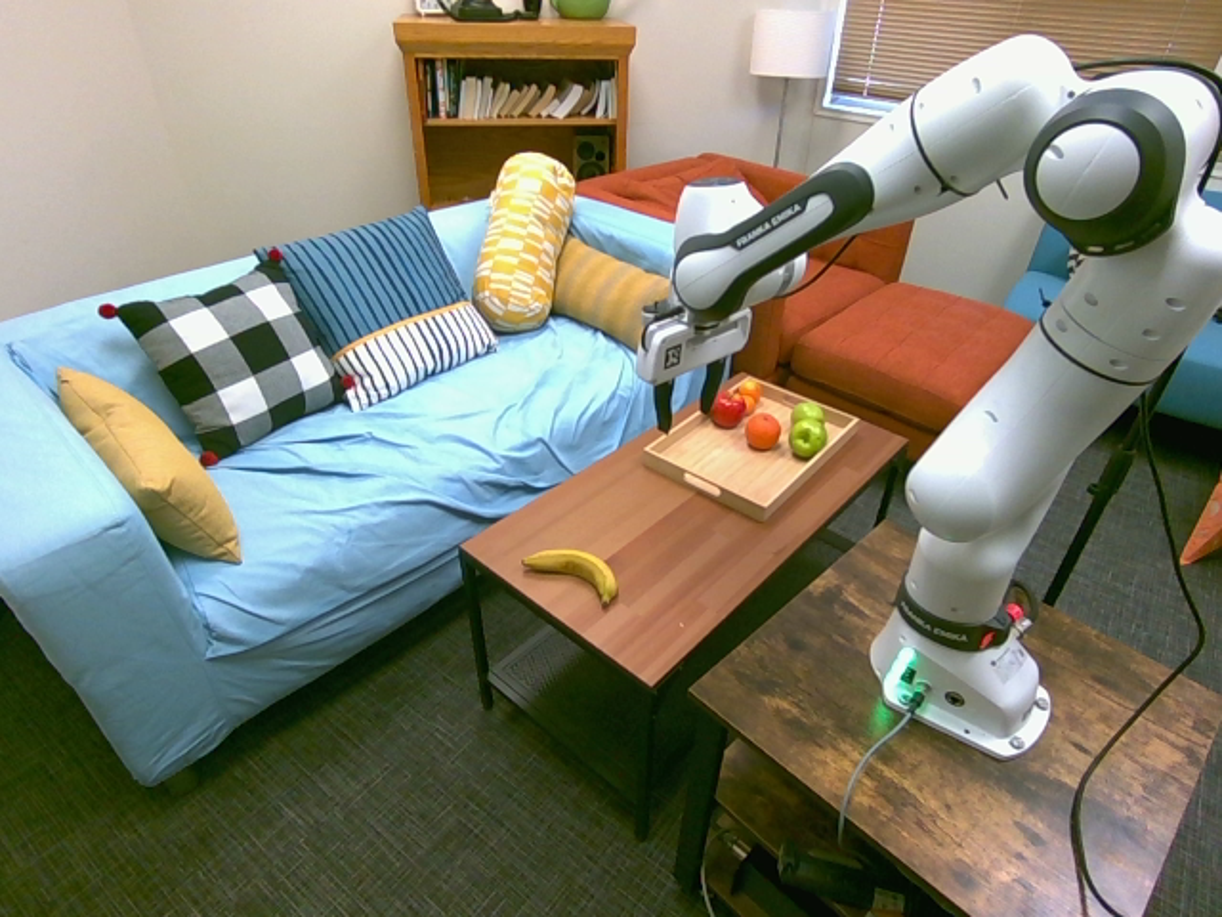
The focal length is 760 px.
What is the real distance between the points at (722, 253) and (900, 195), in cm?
18.8
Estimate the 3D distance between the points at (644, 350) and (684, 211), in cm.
18.2
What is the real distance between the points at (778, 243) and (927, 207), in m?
0.145
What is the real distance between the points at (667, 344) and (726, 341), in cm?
12.8
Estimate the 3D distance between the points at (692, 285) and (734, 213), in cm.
13.1
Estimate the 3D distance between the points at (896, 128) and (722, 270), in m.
0.215
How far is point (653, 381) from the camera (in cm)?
101.6
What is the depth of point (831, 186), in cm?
73.4
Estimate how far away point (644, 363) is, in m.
1.009
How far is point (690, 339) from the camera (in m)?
1.032
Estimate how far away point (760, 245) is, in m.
0.798
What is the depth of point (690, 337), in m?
1.030
